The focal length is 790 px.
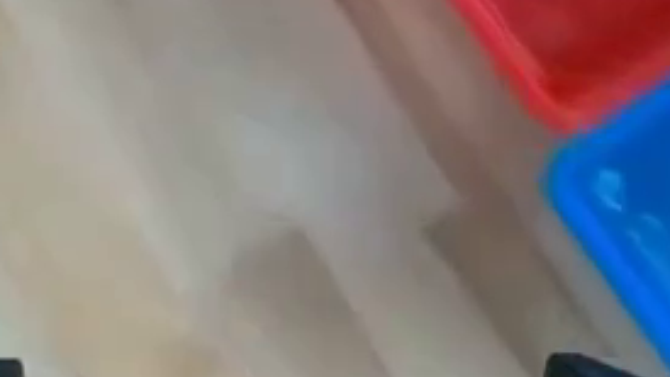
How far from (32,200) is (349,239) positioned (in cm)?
10.3

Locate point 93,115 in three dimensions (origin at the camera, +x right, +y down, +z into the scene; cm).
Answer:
(-7.7, -2.3, 24.9)

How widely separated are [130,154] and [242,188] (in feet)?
0.123

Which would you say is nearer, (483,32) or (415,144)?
(483,32)

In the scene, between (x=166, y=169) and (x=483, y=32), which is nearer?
(x=483, y=32)

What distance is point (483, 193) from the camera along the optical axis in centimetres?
23.9

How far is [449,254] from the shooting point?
0.240 metres

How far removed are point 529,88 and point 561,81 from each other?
52 mm

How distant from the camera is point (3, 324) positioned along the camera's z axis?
25.2cm

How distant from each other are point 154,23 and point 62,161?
5.3cm

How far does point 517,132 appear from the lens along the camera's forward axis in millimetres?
238

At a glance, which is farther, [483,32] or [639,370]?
[639,370]

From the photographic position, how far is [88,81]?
249 millimetres

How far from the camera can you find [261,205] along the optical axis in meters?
0.244

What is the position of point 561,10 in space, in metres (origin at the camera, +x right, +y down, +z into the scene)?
(0.061, -0.048, 0.235)

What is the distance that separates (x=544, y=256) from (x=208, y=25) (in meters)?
0.121

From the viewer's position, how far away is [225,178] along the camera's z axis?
0.245 m

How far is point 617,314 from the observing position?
23.6 cm

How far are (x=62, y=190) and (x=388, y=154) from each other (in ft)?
0.341

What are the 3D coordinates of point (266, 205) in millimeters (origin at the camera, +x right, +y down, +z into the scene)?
(-21, 5, 244)

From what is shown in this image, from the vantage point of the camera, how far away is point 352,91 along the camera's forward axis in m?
0.242
